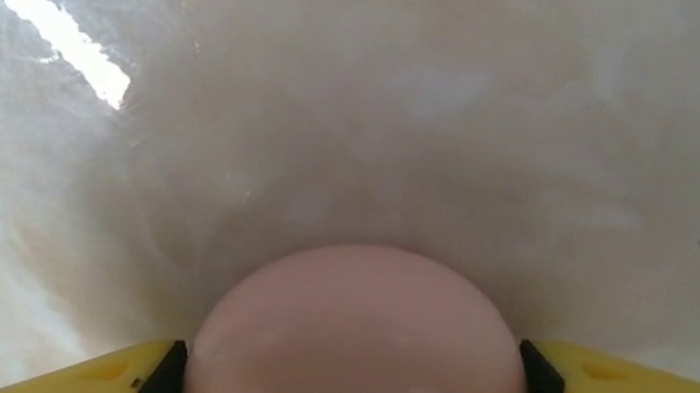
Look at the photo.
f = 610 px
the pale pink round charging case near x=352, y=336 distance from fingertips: 1.8 cm
